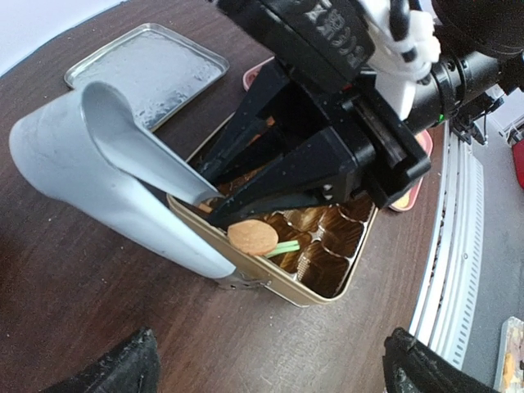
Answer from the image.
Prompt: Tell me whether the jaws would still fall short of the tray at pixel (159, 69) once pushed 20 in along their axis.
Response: no

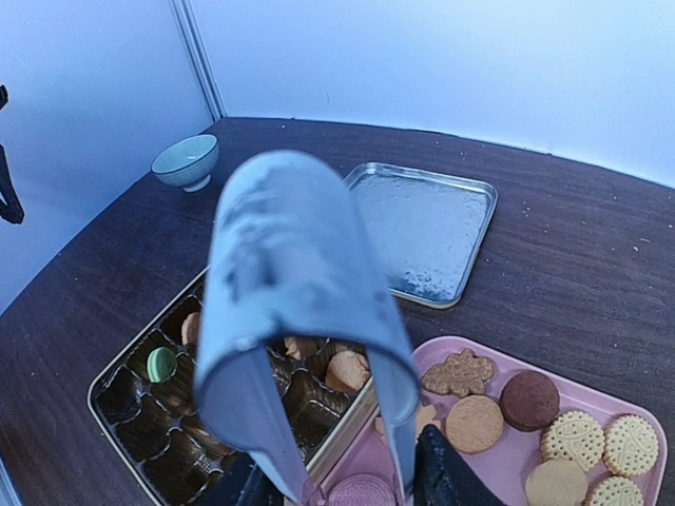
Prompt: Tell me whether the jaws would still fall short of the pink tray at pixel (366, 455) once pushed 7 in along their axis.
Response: no

